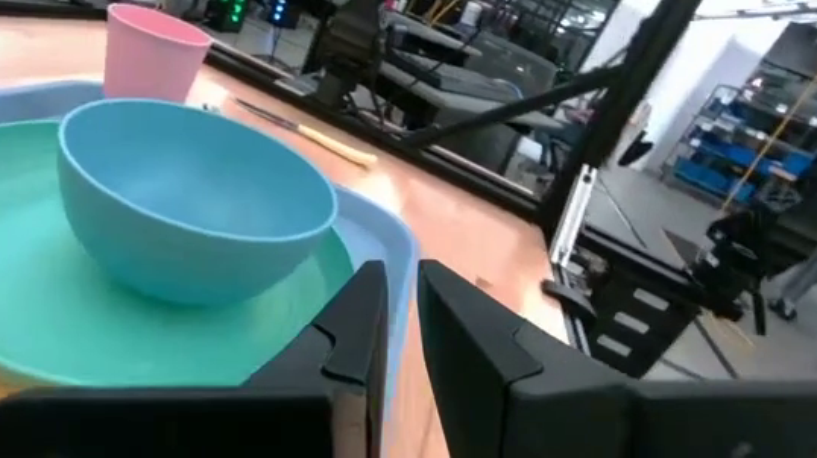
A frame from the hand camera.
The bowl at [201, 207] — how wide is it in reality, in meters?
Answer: roughly 0.122 m
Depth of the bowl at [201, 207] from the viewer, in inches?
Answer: roughly 12.6 in
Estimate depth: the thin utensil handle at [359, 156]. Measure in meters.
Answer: roughly 0.621 m
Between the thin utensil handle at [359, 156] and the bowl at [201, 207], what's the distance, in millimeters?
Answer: roughly 324 mm
